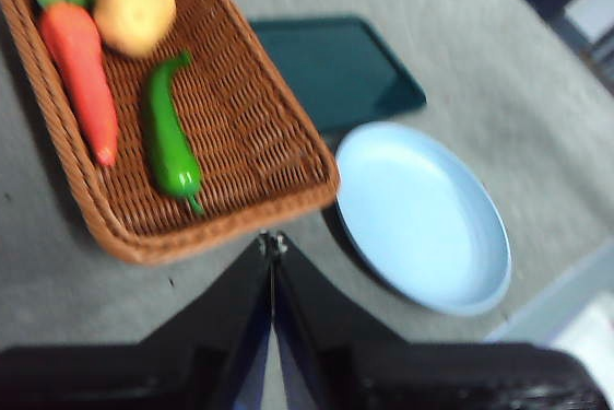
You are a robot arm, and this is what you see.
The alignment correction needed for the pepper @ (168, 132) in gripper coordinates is 7.7 centimeters to the left and 4.6 centimeters down.
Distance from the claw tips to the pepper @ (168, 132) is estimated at 25.0 centimeters.
